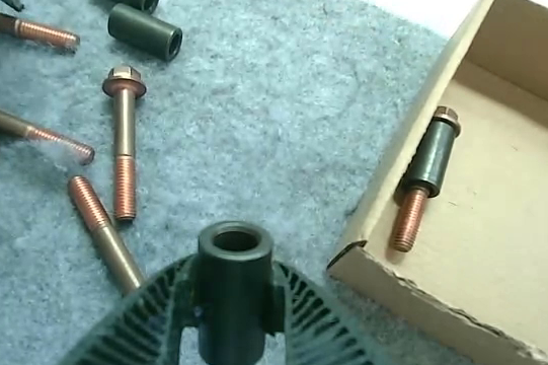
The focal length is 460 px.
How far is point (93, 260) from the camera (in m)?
0.20
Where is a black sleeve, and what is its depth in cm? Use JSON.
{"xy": [232, 296], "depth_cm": 11.1}
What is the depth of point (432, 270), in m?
0.21
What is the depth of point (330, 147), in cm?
23.0
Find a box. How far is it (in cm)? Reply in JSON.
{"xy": [531, 275], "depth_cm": 21.3}
